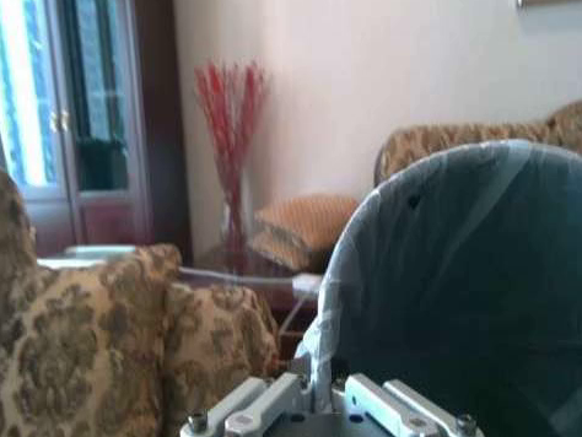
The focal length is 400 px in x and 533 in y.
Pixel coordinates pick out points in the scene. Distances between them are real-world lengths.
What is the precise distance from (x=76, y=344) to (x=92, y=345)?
1.39 inches

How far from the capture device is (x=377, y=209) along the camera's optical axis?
0.677ft

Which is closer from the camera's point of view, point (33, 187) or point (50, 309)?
point (50, 309)

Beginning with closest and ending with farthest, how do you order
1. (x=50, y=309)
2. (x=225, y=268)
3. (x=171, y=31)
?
(x=50, y=309), (x=225, y=268), (x=171, y=31)

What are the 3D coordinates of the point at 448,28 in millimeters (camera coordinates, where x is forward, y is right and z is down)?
(2023, 800, -721)

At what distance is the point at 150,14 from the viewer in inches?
82.96

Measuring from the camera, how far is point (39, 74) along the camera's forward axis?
2147mm

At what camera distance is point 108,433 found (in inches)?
29.51

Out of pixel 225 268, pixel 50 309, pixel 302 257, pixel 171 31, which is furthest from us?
pixel 171 31

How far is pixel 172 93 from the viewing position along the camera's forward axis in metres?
2.299

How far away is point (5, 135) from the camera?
2263mm

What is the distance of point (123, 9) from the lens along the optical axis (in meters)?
1.958

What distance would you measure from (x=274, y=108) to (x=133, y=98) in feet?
2.441

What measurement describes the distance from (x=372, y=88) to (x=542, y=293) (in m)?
1.988

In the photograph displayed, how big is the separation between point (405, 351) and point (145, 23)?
2.129 meters

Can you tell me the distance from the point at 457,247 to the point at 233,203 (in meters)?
1.963

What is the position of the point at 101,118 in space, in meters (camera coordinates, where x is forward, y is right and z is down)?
(2.102, -0.989, -0.392)

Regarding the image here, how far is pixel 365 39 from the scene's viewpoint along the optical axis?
6.962ft

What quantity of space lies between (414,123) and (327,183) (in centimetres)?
52.0

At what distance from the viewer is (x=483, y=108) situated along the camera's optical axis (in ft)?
6.621

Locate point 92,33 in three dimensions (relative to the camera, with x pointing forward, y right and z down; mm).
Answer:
(2064, -1011, -707)

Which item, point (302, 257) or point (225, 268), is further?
point (225, 268)

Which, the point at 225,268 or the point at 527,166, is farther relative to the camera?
the point at 225,268
